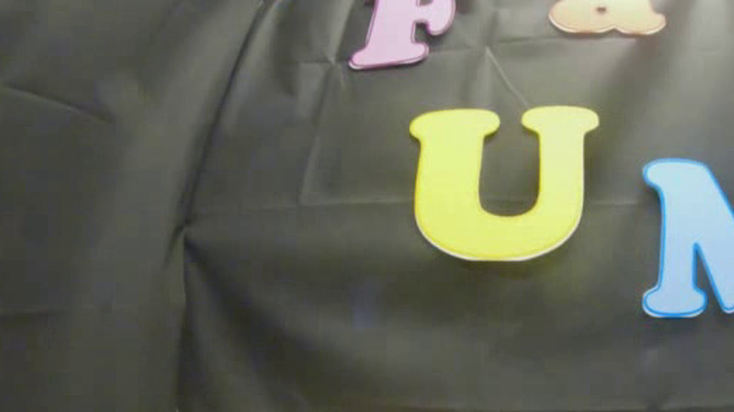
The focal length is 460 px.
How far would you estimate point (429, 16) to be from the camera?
3.383ft

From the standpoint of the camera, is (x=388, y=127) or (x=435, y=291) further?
(x=388, y=127)

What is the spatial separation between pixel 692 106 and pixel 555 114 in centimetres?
28.8

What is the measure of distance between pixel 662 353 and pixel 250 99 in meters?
1.073

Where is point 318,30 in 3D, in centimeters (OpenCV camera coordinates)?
(-15.8, -52.7, 111.3)

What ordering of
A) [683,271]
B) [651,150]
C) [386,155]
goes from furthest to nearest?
[386,155] → [651,150] → [683,271]

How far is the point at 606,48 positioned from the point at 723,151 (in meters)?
0.351

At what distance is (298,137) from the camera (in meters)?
0.972

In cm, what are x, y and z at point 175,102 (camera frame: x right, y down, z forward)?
(-43.9, -27.9, 93.0)

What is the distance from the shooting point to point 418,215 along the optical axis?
812mm

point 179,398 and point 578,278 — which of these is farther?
point 179,398

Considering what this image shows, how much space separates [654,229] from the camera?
0.663 meters

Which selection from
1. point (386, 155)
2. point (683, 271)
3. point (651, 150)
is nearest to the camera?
point (683, 271)

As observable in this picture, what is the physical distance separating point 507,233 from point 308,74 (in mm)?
651

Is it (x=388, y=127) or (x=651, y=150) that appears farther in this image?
(x=388, y=127)

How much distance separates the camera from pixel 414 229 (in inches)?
31.76

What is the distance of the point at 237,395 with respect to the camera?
0.848 m

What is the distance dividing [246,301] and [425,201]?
0.422 meters

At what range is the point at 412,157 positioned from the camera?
34.02 inches

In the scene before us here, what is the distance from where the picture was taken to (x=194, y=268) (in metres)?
0.931

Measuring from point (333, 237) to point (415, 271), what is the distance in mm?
179

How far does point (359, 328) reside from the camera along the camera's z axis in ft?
2.594

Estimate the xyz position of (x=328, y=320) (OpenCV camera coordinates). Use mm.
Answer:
(-78, 236, 814)
